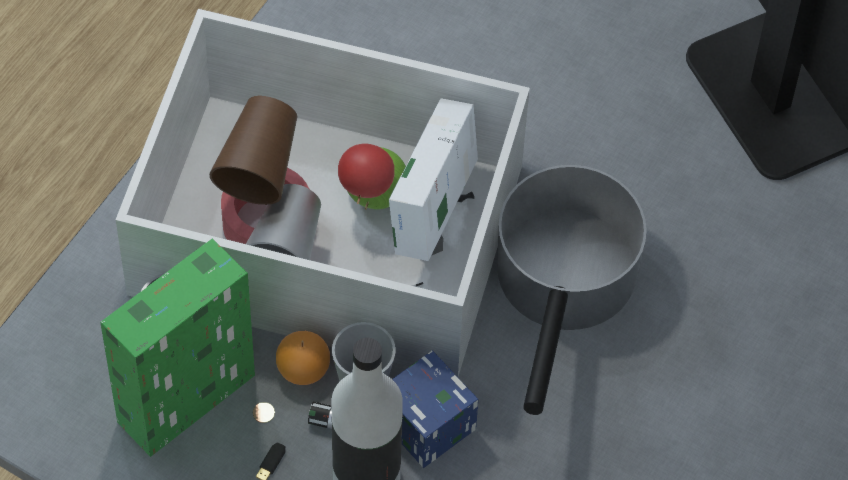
How far is it from the coin at pixel (263, 412) over to the box at pixel (180, 346) (feet)?
About 0.7 feet apart.

Depth reading at the coin at pixel (263, 412) (feet)?
Approximately 10.0 feet.

From this vantage point, how far off is the cup at pixel (257, 152) (feet)?
The depth is 9.9 feet.

